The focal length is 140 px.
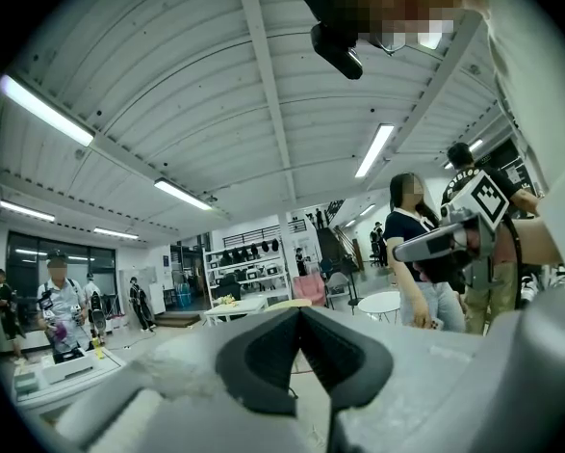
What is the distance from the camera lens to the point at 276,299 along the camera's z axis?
3.762 m

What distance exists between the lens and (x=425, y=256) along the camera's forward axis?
0.143 metres

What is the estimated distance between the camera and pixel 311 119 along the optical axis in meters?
1.595

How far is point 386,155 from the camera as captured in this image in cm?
226.6

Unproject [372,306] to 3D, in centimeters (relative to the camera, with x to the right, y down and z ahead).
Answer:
(81.2, 72.2, 106.8)

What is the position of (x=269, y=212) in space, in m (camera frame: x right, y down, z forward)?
(-0.331, -0.368, 3.820)

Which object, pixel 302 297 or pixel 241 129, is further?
pixel 302 297

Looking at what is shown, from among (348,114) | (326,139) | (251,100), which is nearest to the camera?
(251,100)

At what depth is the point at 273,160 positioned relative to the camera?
2.281 metres

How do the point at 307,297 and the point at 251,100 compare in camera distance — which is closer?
the point at 251,100

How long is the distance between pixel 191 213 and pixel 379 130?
157.65 inches

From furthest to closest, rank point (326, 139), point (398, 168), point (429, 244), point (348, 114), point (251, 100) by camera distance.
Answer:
point (398, 168) → point (326, 139) → point (348, 114) → point (251, 100) → point (429, 244)

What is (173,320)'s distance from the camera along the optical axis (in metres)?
3.259

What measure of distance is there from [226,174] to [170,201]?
142.3 centimetres

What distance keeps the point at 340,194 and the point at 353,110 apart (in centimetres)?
234.8

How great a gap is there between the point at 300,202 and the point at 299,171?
117.1 cm

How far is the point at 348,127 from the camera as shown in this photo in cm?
174.1

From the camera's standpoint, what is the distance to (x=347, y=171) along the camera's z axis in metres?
2.835

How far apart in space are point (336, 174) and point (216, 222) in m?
3.437

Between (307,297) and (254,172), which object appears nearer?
(254,172)

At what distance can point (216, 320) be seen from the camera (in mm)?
2826

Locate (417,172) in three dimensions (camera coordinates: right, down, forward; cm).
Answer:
(334.7, -142.4, 268.5)

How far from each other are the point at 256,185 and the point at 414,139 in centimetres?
322.2
